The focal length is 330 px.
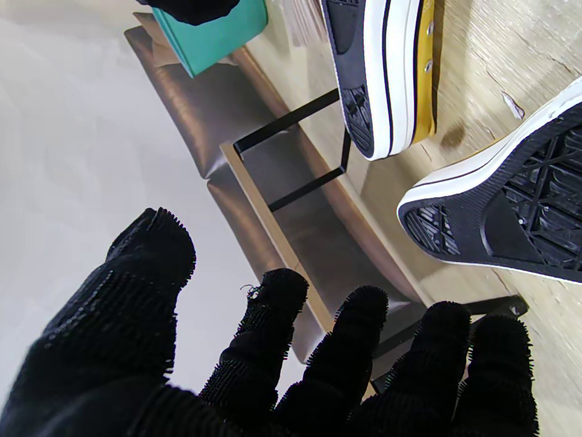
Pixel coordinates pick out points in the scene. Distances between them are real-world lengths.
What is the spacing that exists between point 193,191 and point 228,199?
0.230 ft

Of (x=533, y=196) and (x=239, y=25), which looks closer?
(x=533, y=196)

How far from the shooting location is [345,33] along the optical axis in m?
0.231

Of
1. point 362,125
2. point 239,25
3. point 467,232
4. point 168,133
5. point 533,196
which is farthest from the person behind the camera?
point 168,133

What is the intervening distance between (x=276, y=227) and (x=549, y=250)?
0.752 ft

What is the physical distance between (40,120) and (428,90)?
2.423 feet

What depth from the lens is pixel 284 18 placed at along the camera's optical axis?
0.468 meters

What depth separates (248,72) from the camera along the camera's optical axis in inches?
28.17

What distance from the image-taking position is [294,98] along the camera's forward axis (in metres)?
0.616

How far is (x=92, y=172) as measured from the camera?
64.0 cm

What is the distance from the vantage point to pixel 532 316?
0.909 feet

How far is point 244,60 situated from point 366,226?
0.444m

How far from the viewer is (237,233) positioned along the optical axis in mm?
614

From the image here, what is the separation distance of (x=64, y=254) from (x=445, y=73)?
2.121 feet

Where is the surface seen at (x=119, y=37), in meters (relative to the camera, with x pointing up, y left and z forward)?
(0.388, 0.369, 0.721)

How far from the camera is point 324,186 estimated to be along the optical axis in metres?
0.618

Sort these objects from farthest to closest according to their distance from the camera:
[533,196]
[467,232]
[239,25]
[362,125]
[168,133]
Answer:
[168,133] > [239,25] > [362,125] > [467,232] > [533,196]

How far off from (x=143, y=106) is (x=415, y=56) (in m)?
0.619

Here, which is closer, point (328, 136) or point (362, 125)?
point (362, 125)

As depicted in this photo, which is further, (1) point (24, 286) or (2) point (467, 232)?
(1) point (24, 286)

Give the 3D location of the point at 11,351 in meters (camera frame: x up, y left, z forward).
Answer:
(-0.219, 0.462, 0.529)

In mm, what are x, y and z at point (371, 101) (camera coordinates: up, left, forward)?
(81, -56, 235)

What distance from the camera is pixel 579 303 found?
0.733ft
